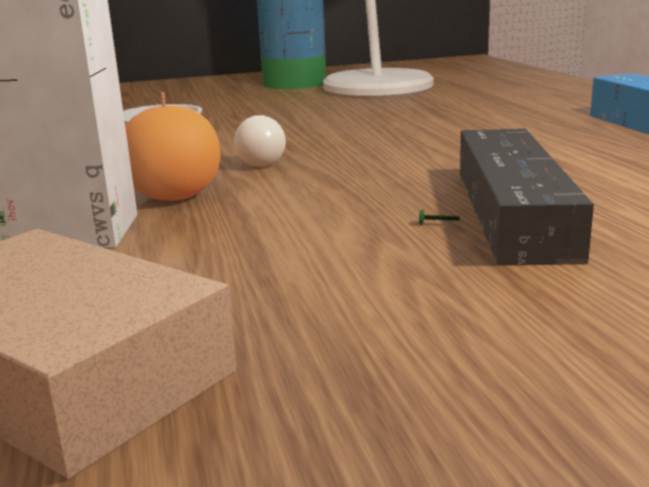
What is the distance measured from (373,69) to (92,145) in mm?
578

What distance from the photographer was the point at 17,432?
266 millimetres

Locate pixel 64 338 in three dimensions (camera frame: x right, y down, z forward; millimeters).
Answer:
(-92, 34, 263)

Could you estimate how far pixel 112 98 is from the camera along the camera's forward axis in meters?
0.467

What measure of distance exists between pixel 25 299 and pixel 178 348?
66mm

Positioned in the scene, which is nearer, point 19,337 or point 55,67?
point 19,337

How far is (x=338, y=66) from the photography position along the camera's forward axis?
117.8 centimetres

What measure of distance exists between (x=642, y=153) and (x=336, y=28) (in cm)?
66.4

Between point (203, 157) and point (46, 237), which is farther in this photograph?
point (203, 157)

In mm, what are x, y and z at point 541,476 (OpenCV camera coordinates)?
(72, 77, 246)

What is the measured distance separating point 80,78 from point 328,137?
1.078ft

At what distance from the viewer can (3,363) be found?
25.5cm

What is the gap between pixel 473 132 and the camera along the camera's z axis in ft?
1.832

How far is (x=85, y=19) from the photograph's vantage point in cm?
42.0

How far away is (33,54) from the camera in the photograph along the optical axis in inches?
16.46

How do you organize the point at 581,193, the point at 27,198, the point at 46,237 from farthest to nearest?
the point at 27,198 > the point at 581,193 > the point at 46,237

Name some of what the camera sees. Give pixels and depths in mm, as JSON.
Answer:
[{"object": "bolt", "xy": [436, 217], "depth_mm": 474}, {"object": "box", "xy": [524, 199], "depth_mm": 405}, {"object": "ball", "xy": [260, 141], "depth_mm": 600}]

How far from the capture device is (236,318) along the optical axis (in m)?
0.364
